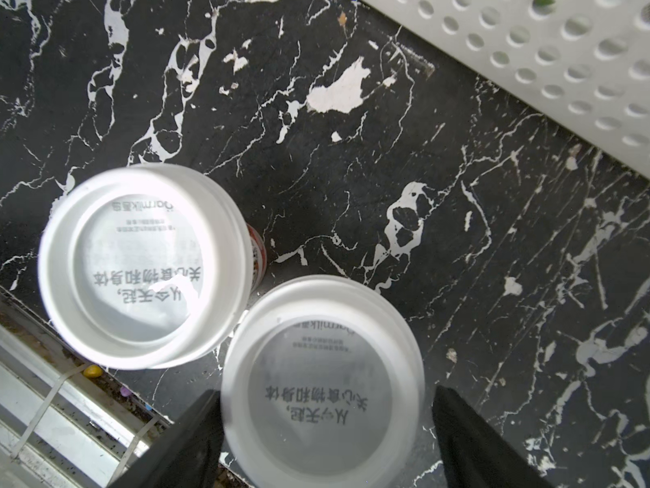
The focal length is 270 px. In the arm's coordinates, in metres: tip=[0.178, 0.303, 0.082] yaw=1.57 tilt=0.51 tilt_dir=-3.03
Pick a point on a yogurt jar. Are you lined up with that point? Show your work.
Yogurt jar: at (153, 255)
Spot straight below the gripper: (332, 398)
Offset right in the image: about -0.068 m
Offset up in the image: about 0.048 m
Image right, in the arm's axes = (cos(yaw), sin(yaw)) = (cos(1.57), sin(1.57)) = (0.001, 1.000)
Image up, in the arm's axes = (-sin(yaw), cos(yaw)) = (-1.000, 0.001)
Move = offset right * image right + offset up * image up = -0.068 * (0.001, 1.000) + 0.048 * (-1.000, 0.001) = (-0.048, -0.068) m
New position = tip + move = (0.178, 0.303) + (-0.048, -0.068) = (0.130, 0.235) m
Length of the move = sqrt((-0.048)^2 + (-0.068)^2) = 0.083 m
Lined up (within 0.02 m)? 0.083 >= 0.02, so no
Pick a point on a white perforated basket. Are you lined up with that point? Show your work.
White perforated basket: at (627, 78)
Spot straight below the gripper: (332, 398)
Offset right in the image: about 0.116 m
Offset up in the image: about 0.115 m
Image right, in the arm's axes = (cos(yaw), sin(yaw)) = (cos(1.57), sin(1.57)) = (0.001, 1.000)
Image up, in the arm's axes = (-sin(yaw), cos(yaw)) = (-1.000, 0.001)
Move = offset right * image right + offset up * image up = 0.116 * (0.001, 1.000) + 0.115 * (-1.000, 0.001) = (-0.115, 0.116) m
New position = tip + move = (0.178, 0.303) + (-0.115, 0.116) = (0.063, 0.419) m
Length of the move = sqrt((-0.115)^2 + 0.116^2) = 0.163 m
Lined up (within 0.02 m)? 0.163 >= 0.02, so no
